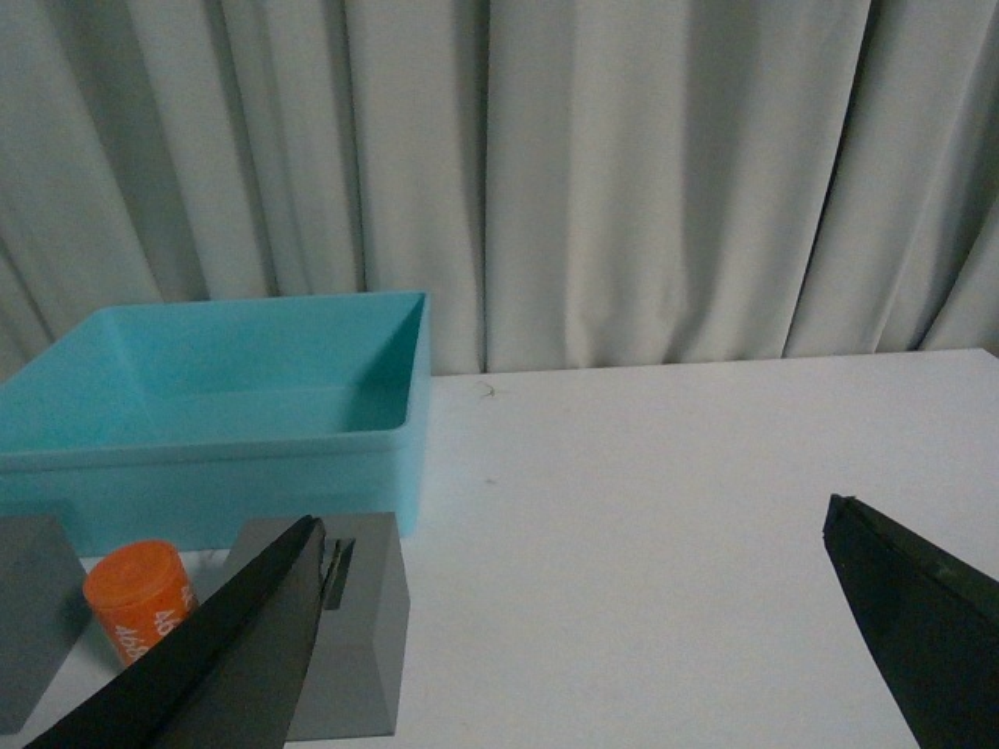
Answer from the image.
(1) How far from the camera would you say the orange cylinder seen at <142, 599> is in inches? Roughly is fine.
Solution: 13 inches
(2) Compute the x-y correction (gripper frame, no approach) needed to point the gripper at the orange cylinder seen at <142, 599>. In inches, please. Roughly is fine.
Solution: left 8 inches; down 7 inches
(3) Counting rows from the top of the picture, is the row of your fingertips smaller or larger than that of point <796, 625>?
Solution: smaller
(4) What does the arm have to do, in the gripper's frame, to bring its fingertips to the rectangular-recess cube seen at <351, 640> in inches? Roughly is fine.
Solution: left 3 inches; down 7 inches; forward 5 inches
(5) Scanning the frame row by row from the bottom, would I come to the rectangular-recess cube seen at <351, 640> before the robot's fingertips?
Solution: yes
